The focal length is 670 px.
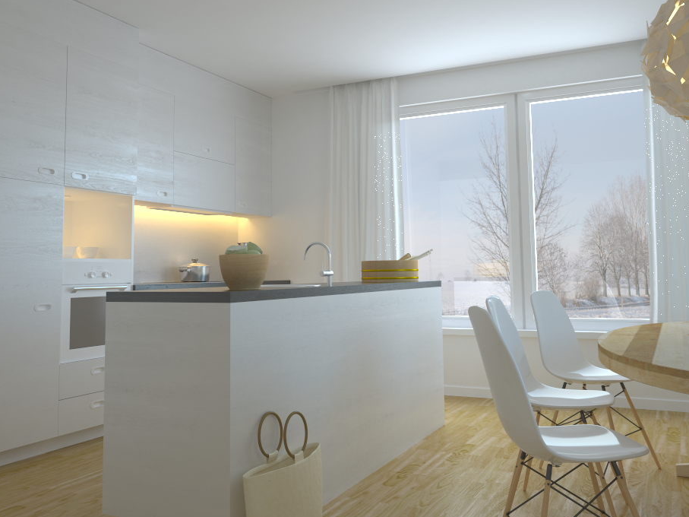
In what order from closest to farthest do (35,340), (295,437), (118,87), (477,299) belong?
(295,437) → (35,340) → (118,87) → (477,299)

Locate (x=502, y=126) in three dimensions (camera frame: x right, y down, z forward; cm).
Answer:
(131, -109, 551)

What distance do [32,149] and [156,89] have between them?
1407 millimetres

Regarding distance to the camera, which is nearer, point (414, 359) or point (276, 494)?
point (276, 494)

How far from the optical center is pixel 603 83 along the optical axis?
5135 millimetres

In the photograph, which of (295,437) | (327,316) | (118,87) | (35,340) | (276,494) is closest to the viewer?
(276,494)

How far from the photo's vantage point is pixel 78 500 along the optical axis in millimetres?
3134

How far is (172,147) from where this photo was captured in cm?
513

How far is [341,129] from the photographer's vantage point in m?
6.02

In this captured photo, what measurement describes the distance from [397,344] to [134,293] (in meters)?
1.69

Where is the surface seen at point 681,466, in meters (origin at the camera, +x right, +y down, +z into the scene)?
(1.65, 1.01, 3.36)

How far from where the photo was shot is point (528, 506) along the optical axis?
2.97 metres

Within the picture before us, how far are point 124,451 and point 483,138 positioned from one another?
3974 millimetres

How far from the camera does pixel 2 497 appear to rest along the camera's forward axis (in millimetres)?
3192

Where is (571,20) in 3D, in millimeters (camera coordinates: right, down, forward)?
(1551, -1619, 4487)

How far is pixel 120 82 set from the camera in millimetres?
4378

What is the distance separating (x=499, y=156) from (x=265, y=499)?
153 inches

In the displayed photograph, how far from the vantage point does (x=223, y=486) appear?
2.42 meters

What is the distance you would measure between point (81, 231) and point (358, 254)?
2298 mm

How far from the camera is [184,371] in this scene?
2.50 m

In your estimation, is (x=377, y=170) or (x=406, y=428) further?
(x=377, y=170)

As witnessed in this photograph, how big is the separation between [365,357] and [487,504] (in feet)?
2.90

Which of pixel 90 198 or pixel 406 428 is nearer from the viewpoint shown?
pixel 406 428
